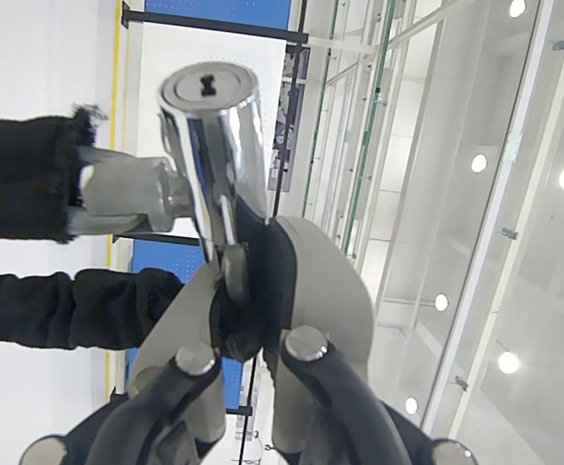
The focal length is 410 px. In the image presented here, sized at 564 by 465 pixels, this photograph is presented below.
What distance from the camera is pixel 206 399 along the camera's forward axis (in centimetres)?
8.3

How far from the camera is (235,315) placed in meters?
0.112

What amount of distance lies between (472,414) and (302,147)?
3.670 meters

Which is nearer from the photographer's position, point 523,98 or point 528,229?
point 523,98

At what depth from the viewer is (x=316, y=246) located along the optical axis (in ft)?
0.337

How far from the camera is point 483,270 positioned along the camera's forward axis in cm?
392.5

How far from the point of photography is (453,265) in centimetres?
438.1

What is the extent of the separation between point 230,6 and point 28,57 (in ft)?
4.288

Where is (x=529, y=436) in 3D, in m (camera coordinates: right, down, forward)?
(2.624, 2.159, 4.154)

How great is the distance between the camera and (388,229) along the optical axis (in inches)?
210.54

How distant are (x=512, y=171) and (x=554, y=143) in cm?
41.4

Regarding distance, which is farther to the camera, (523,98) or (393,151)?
(393,151)

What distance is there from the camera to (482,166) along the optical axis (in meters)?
3.967

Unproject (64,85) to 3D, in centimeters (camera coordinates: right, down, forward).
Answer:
(-97.8, -66.0, 183.3)

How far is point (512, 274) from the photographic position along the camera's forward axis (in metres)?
3.805

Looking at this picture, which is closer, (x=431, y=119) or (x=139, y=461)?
(x=139, y=461)

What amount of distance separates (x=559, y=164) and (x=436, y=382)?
2.432 metres

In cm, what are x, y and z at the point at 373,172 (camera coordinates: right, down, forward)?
(114.4, -72.6, 510.3)

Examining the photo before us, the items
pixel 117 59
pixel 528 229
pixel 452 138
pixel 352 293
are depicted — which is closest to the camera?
pixel 352 293

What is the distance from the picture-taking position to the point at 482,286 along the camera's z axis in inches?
156.40

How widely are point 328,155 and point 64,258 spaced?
3973 mm

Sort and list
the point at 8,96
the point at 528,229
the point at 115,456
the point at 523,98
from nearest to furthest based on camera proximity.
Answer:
1. the point at 115,456
2. the point at 8,96
3. the point at 523,98
4. the point at 528,229

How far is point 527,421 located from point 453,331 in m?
1.320
